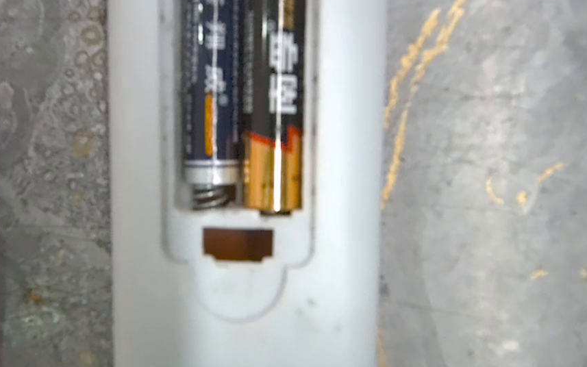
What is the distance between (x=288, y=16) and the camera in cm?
7.4

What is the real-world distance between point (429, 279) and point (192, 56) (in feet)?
0.203

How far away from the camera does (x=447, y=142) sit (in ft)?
0.312

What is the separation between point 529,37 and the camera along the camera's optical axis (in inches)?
3.68

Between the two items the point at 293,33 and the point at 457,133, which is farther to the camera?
the point at 457,133

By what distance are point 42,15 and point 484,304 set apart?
0.351 feet

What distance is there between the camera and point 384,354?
0.322 feet

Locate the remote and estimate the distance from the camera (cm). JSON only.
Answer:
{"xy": [246, 328], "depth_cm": 7.7}

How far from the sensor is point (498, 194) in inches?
3.77

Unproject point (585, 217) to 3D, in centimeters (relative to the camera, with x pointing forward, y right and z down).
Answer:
(9.6, 5.5, 0.6)

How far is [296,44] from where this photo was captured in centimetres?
7.5

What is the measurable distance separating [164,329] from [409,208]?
52 mm

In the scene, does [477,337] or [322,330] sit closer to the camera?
[322,330]

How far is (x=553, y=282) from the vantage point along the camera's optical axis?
3.82 inches

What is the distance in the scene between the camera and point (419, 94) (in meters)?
0.094

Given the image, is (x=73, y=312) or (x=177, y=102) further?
(x=73, y=312)

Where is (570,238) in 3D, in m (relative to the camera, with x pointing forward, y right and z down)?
(0.097, 0.053, 0.010)
